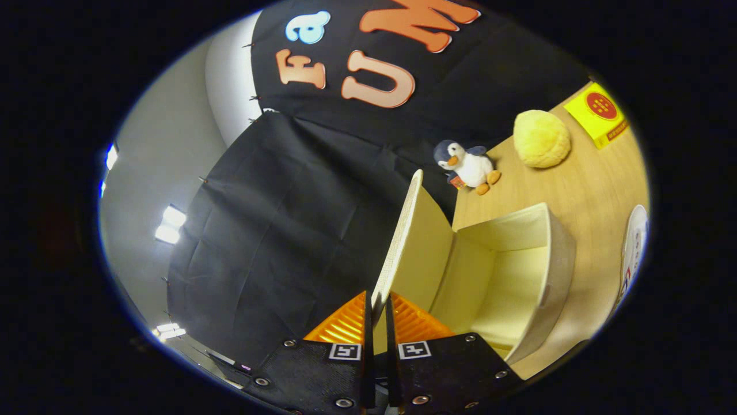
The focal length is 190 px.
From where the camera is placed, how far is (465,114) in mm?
608

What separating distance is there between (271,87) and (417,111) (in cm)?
78.2

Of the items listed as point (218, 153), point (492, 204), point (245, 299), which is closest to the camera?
point (492, 204)

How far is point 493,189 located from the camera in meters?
0.535

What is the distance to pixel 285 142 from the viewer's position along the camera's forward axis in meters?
0.931

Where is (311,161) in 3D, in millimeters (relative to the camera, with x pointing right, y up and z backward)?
(-341, 334, -947)

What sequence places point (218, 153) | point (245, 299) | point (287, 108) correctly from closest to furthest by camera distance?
point (245, 299)
point (287, 108)
point (218, 153)

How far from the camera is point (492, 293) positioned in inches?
12.63

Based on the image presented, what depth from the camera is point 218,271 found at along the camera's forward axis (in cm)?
65.6

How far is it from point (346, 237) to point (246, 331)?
2.742ft

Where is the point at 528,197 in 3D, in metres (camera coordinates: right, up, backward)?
(0.407, 0.051, -0.376)

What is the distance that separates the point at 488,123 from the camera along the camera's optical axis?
1.961 ft

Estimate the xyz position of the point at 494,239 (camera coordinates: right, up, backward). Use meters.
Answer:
(0.232, -0.054, -0.308)

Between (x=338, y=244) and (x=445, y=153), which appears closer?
(x=445, y=153)

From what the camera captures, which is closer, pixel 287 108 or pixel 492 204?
pixel 492 204

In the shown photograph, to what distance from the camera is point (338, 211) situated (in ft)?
3.122

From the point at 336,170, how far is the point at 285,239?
48.6 cm

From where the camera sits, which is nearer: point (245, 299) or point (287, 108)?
point (245, 299)

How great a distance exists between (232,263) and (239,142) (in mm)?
773

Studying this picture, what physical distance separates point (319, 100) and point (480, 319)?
1.134 metres

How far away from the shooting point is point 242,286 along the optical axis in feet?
2.250

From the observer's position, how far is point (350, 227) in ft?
3.134

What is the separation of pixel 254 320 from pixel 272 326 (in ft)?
0.325
